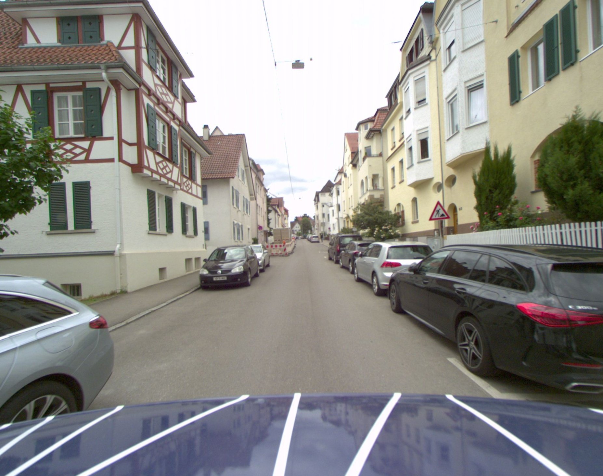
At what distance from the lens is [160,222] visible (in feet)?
41.0

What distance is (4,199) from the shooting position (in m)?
4.88

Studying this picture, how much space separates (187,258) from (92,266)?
16.8 feet

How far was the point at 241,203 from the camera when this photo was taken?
28502mm

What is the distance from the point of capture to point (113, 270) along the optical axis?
9.36 meters

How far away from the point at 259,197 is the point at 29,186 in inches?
1424

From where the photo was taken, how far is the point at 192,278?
44.7ft

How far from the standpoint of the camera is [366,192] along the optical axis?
30.1 m

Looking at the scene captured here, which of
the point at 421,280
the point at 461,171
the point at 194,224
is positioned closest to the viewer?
the point at 421,280

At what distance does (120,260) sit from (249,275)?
415 cm

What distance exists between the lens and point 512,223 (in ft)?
31.0

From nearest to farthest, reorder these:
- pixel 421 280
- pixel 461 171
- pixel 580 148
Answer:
1. pixel 421 280
2. pixel 580 148
3. pixel 461 171

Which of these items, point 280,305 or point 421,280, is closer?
point 421,280

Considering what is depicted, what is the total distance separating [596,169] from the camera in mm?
6429

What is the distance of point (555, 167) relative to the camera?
6.69 metres

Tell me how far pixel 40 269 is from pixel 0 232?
4.67 m

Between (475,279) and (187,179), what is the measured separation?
594 inches

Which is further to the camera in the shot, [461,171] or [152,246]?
[461,171]

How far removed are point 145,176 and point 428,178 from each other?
14.5 m

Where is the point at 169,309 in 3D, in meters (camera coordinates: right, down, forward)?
(-3.65, 1.97, 8.04)

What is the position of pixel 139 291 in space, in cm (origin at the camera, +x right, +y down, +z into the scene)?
(-561, 187, 1011)

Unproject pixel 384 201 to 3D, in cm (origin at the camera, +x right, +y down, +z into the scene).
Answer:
(791, -344, 2866)

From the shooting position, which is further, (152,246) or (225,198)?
(225,198)
